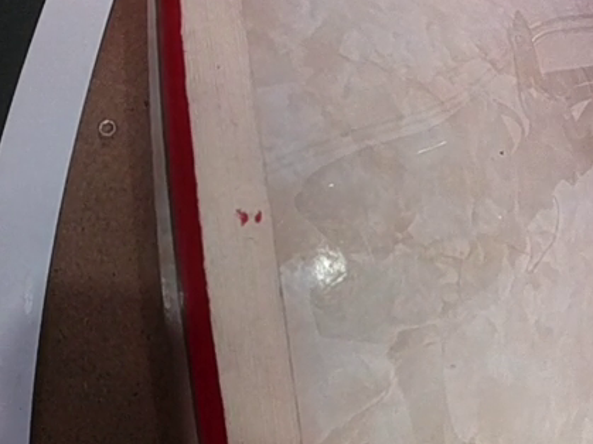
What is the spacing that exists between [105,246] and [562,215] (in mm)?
172

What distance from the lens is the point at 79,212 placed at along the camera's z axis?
9.8cm

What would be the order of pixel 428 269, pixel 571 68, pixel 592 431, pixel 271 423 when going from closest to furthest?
1. pixel 271 423
2. pixel 428 269
3. pixel 592 431
4. pixel 571 68

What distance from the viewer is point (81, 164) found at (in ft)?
0.328

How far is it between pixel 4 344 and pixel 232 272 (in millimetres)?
48

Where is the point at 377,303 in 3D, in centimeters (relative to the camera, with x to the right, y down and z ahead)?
(2.2, 2.1, 13.1)

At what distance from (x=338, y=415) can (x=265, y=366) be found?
1.39 inches

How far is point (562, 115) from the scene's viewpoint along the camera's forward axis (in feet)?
0.676

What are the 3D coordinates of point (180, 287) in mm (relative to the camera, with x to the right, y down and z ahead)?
(-25, 14, 104)

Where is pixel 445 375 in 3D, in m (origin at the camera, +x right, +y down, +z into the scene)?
(0.044, 0.044, 0.136)

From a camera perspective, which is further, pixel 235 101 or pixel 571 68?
pixel 571 68

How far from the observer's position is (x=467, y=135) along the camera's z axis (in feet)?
0.545

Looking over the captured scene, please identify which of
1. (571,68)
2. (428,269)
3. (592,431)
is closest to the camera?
(428,269)

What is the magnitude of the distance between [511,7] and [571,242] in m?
0.113

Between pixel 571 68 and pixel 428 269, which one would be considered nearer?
pixel 428 269

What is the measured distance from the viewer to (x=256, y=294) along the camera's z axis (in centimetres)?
9.6

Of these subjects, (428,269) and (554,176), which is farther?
(554,176)

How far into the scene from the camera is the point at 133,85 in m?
0.110

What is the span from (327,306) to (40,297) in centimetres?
6.8

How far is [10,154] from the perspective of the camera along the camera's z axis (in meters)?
0.092

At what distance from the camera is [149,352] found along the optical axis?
9.8cm

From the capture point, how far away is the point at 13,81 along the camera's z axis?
9.5 centimetres
